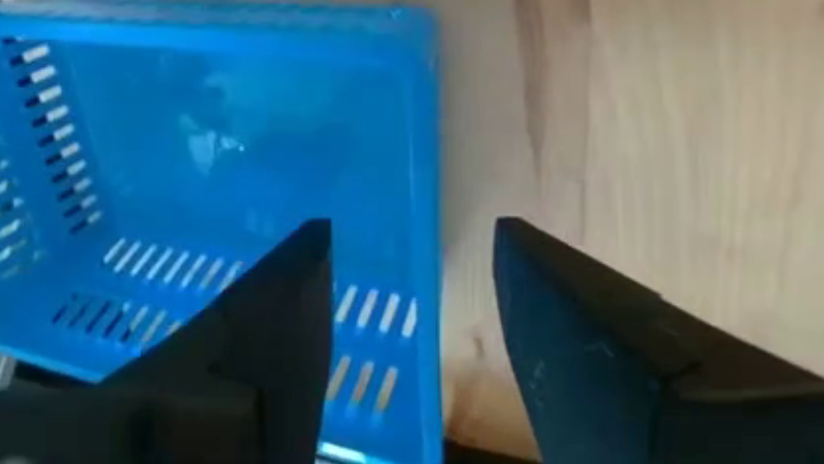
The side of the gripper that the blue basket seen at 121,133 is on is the left.
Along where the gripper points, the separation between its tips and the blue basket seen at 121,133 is 10.6 cm.
